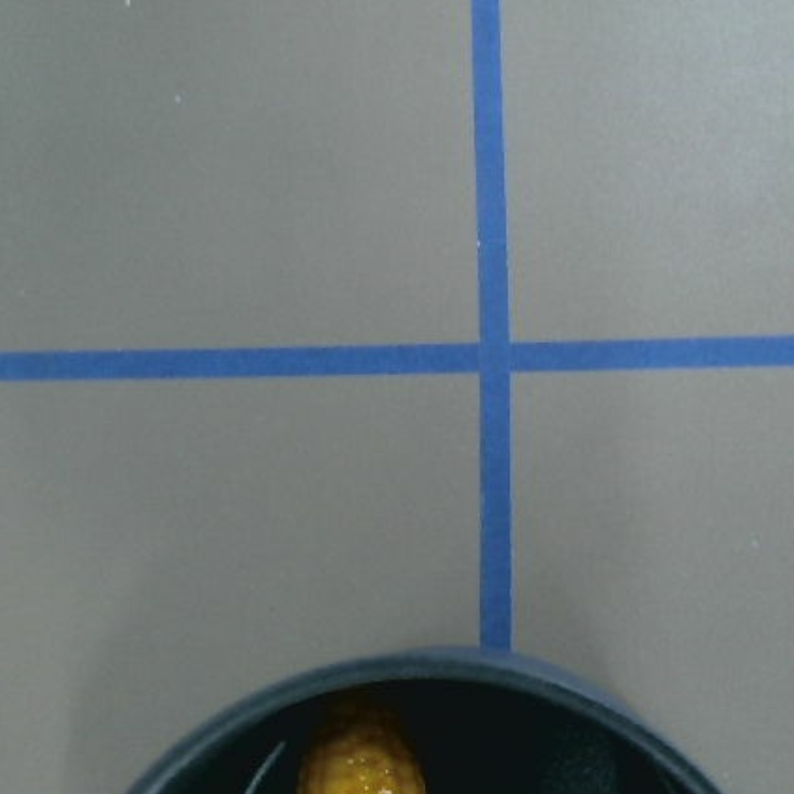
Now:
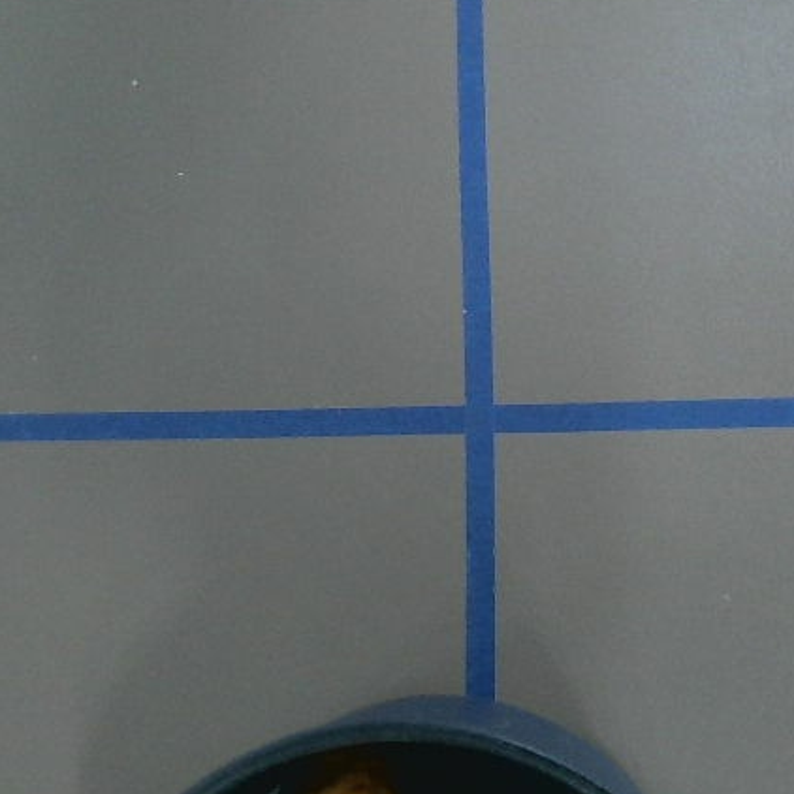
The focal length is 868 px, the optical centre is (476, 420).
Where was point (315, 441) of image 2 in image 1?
[320, 380]
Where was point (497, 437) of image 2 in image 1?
[513, 376]
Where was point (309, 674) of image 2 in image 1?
[314, 625]
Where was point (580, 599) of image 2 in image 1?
[601, 545]
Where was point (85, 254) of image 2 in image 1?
[76, 186]
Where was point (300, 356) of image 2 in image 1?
[304, 292]
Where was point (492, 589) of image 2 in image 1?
[507, 535]
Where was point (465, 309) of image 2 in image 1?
[479, 243]
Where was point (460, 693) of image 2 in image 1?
[474, 643]
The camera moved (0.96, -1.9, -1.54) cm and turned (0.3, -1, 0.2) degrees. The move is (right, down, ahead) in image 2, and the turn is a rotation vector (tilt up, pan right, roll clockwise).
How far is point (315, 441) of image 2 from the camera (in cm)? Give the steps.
In image 1: (320, 380)
Lens distortion: small
Without the rotation = (320, 380) rotated by (-0.3, 1, -0.2) degrees = (335, 385)
Disparity in y = 385 - 441 = -56 px
Pixels from centre = 385 - 420 = -35 px
Depth = (focal length * move down - pixels from centre * move ahead) / disparity = (868 * (-1.9) - (-35) * (-1.54)) / (-56) = (-1649.2 - 53.9) / (-56) = -1703.1 / (-56) = 30.4 cm
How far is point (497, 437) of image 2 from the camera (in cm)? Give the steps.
In image 1: (513, 376)
Lens distortion: small
Without the rotation = (513, 376) rotated by (-0.3, 1, -0.2) degrees = (528, 380)
Disparity in y = 380 - 437 = -57 px
Pixels from centre = 380 - 420 = -40 px
Depth = (focal length * move down - pixels from centre * move ahead) / disparity = (868 * (-1.9) - (-40) * (-1.54)) / (-57) = (-1649.2 - 61.6) / (-57) = -1710.8 / (-57) = 30.0 cm
